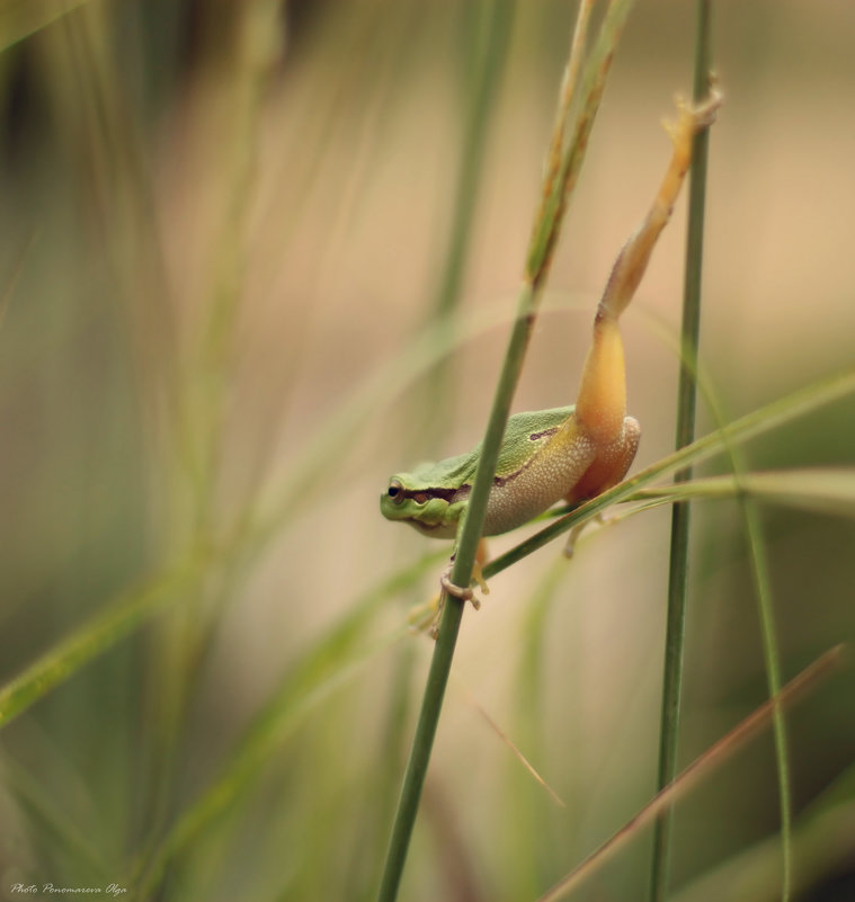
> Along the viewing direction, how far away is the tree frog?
193 mm
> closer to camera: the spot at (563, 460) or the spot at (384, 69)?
the spot at (563, 460)
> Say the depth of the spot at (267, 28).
190 mm
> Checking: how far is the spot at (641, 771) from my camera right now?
277 mm
